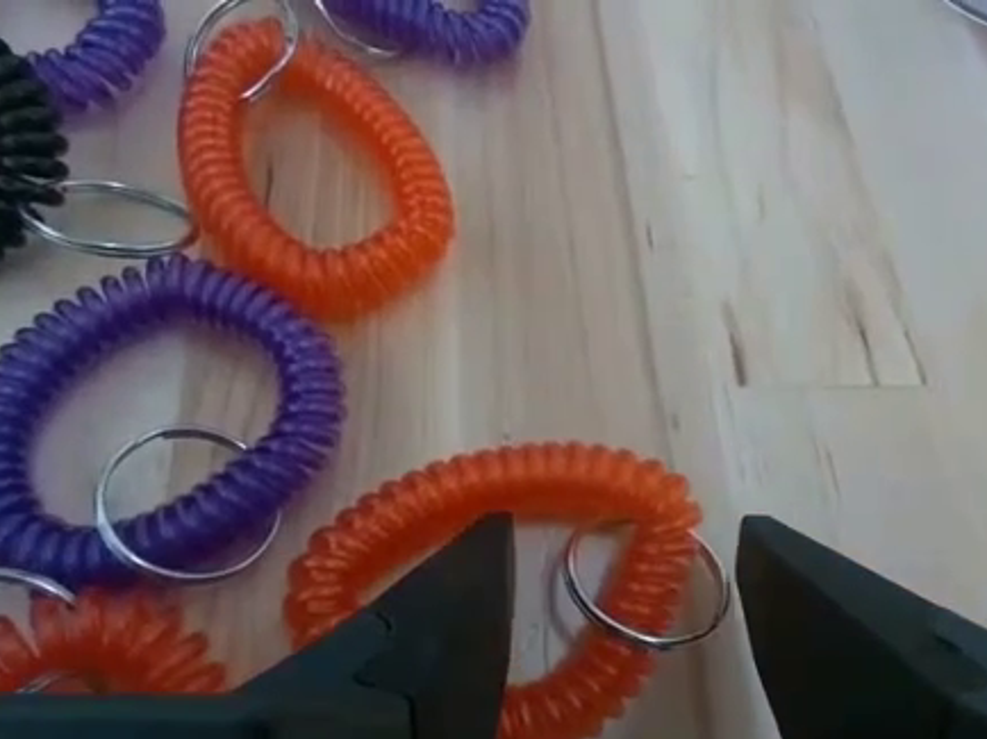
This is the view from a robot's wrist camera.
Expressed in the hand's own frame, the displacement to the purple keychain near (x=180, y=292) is 69 millimeters left, 33 millimeters up and 18 millimeters forward.
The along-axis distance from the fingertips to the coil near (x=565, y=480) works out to 6 millimeters.
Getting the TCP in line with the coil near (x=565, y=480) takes 9 millimeters left and 7 millimeters up.
